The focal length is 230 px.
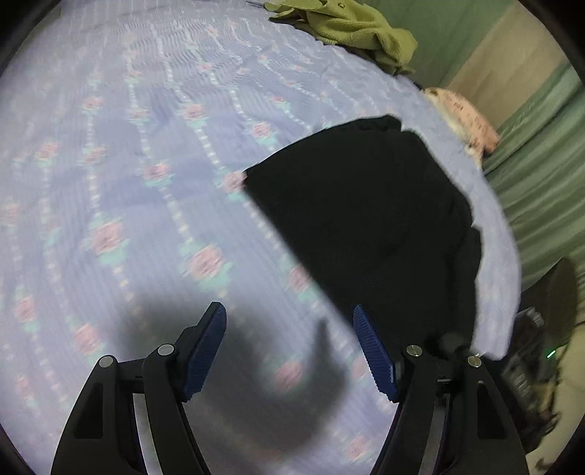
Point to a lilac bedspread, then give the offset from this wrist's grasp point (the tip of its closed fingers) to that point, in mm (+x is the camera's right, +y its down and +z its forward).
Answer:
(146, 164), offset (-112, -101, 11)

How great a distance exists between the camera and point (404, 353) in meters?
0.071

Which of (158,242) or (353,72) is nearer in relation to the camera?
(158,242)

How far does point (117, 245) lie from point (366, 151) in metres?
0.243

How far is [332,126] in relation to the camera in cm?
21.8

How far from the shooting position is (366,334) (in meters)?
0.094

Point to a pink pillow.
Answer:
(467, 121)

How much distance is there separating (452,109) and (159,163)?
3.890 feet

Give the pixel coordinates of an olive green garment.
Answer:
(350,29)

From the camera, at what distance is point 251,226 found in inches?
6.12

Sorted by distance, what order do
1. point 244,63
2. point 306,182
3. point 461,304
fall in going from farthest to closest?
1. point 244,63
2. point 461,304
3. point 306,182

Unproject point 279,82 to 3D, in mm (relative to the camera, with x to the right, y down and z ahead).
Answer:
(-13, -222, 242)

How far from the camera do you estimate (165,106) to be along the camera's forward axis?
0.167 m

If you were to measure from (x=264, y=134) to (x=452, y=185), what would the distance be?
0.267 meters

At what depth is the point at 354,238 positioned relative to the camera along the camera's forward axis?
17.8cm

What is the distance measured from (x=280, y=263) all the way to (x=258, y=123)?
0.142 meters

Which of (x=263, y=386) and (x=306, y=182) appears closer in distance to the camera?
(x=263, y=386)

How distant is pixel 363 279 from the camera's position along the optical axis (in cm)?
17.0

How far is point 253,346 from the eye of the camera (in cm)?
12.7

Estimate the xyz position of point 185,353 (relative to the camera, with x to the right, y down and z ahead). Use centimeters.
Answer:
(-3.8, 3.8, 7.0)
